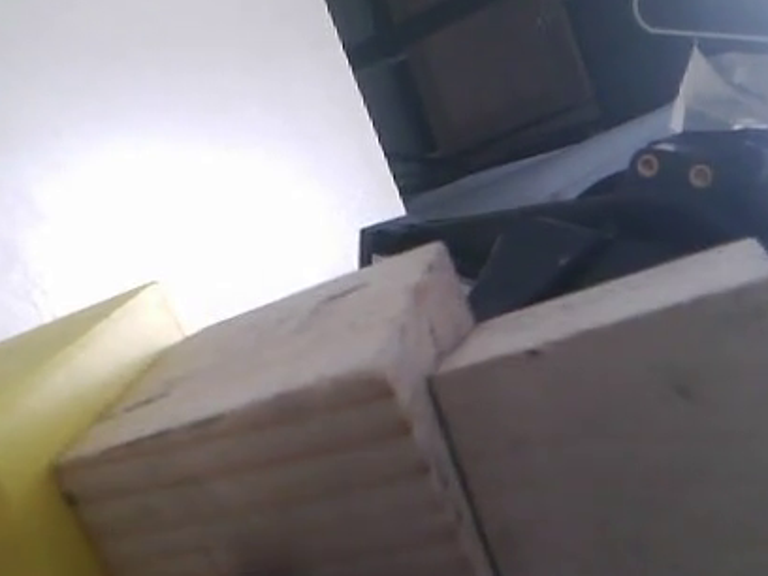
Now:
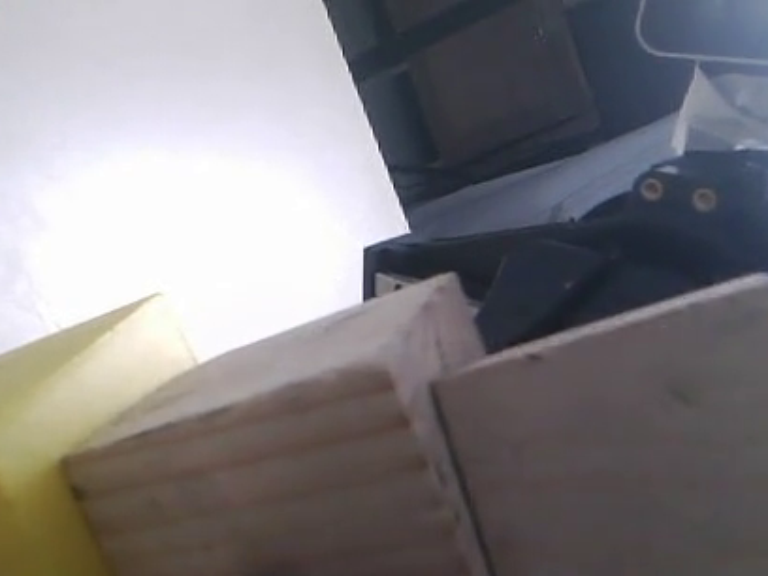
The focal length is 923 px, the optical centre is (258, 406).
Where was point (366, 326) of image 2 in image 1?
[357, 315]
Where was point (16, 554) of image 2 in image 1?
[11, 544]
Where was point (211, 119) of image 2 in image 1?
[209, 108]
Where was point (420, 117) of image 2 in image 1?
[419, 107]
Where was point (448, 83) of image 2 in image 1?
[447, 73]
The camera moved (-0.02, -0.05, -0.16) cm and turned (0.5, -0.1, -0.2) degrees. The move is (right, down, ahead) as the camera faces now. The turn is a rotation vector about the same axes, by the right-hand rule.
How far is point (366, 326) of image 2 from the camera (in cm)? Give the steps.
Same point in image 1: (357, 315)
Lens distortion: small
Corrected for the turn = (357, 315) rotated by (-0.5, 0.1, 0.2) degrees = (359, 323)
Parallax in x = 359 − 366 = -7 px, too small to triangulate
Estimated depth ≈ 12.3 cm
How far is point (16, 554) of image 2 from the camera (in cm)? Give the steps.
Same point in image 1: (11, 544)
Lens distortion: small
Corrected for the turn = (11, 544) rotated by (-0.5, 0.1, 0.2) degrees = (12, 551)
Parallax in x = 12 − 16 = -4 px, too small to triangulate
Estimated depth ≈ 12.5 cm
